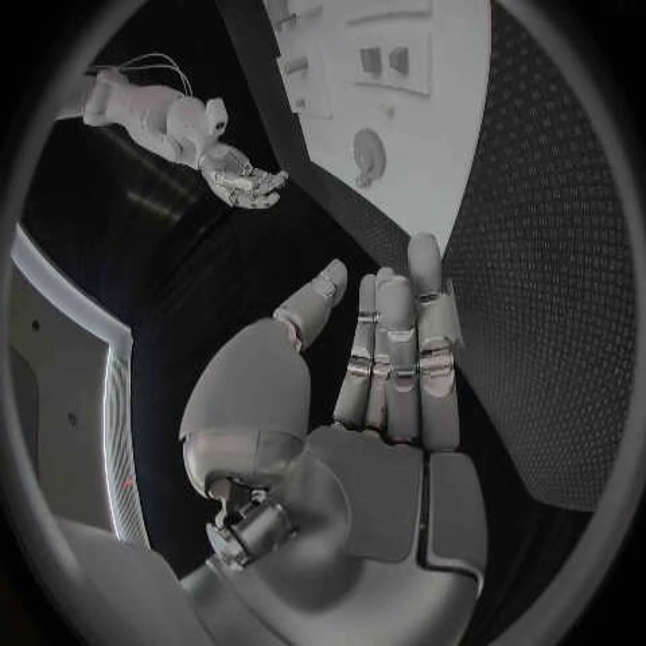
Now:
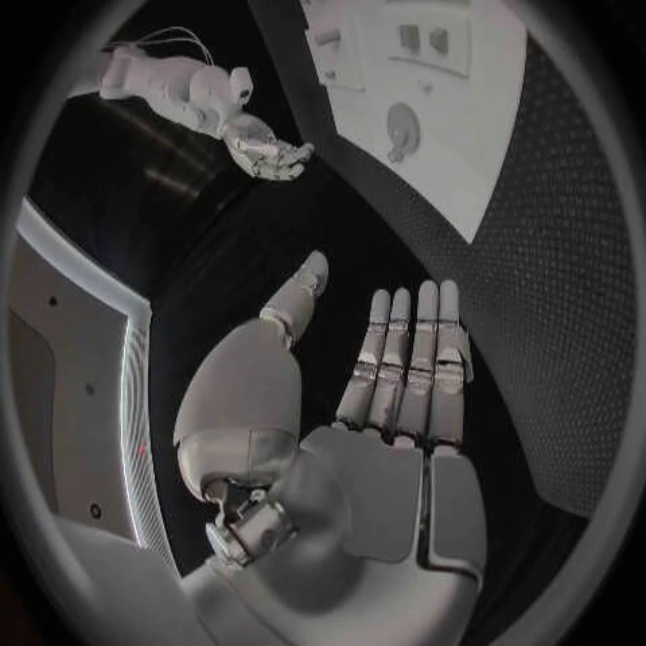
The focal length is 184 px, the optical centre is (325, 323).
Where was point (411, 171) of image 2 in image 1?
[378, 195]
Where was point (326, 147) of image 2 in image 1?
[299, 172]
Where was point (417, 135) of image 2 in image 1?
[383, 159]
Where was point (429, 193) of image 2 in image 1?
[397, 216]
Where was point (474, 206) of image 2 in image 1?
[440, 226]
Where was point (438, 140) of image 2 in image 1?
[402, 163]
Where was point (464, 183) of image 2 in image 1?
[430, 204]
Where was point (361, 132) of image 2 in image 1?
[331, 159]
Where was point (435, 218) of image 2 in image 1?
[404, 240]
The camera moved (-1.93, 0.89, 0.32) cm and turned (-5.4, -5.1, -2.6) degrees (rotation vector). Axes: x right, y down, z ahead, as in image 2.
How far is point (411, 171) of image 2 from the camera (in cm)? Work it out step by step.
Same point in image 1: (378, 195)
Lens distortion: too large to triangulate
Depth ~ 23.2 cm
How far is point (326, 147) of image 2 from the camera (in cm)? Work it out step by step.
Same point in image 1: (299, 172)
Lens distortion: too large to triangulate
Depth ~ 46.7 cm
